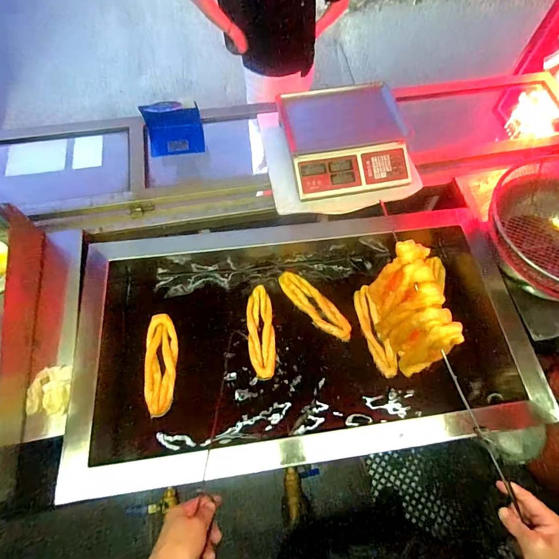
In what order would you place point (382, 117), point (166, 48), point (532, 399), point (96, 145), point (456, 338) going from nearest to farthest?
point (456, 338) < point (532, 399) < point (382, 117) < point (96, 145) < point (166, 48)

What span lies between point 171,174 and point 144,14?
99.2cm

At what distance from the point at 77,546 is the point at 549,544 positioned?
3.990 ft

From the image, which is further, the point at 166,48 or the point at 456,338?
the point at 166,48

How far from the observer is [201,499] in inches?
21.91

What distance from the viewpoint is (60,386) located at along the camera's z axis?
77.8cm

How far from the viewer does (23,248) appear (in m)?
0.83

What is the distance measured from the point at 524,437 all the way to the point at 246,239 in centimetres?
107.4

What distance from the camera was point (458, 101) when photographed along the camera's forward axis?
155.2 centimetres

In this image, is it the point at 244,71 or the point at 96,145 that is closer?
the point at 96,145

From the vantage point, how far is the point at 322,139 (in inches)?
36.03

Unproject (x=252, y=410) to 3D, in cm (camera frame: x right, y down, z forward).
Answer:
(-5.9, 29.7, 84.6)

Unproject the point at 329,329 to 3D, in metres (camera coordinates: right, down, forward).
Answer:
(0.125, 0.124, 0.907)

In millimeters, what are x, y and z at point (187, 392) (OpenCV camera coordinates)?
(-209, 259, 862)

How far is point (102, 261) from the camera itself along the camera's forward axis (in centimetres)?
85.0

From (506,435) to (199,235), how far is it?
1162 mm

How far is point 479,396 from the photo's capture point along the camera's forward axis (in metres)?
0.84

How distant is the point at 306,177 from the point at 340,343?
1.407 feet

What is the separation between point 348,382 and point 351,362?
4.8 centimetres

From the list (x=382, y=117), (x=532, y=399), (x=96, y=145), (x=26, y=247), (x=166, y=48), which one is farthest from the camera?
(x=166, y=48)

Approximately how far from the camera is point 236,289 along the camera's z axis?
3.150 feet

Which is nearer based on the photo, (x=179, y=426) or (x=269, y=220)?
(x=179, y=426)

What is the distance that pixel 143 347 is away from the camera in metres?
0.88
